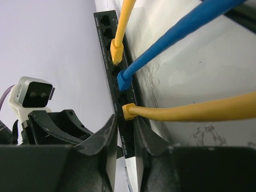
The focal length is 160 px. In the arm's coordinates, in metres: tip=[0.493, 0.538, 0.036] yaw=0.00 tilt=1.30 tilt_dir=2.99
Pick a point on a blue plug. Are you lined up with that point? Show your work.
Blue plug: pixel (124, 82)
Spot straight below the gripper: (125, 118)
Offset right in the picture: about -0.012 m
Offset up in the picture: about 0.033 m
Picture right, in the arm's axes = (cos(yaw), sin(yaw)) = (cos(0.00), sin(0.00)) = (1.000, 0.000)
Picture up, in the arm's axes = (-sin(yaw), cos(yaw)) = (0.000, 1.000)
Move = offset right * picture right + offset up * picture up = -0.012 * (1.000, 0.000) + 0.033 * (0.000, 1.000) = (-0.012, 0.033) m
Target = tip + move = (0.493, 0.538) + (-0.012, 0.033) = (0.481, 0.571) m
Length of the move = sqrt((-0.012)^2 + 0.033^2) = 0.035 m
Lined up (within 0.02 m)? 0.035 >= 0.02, so no
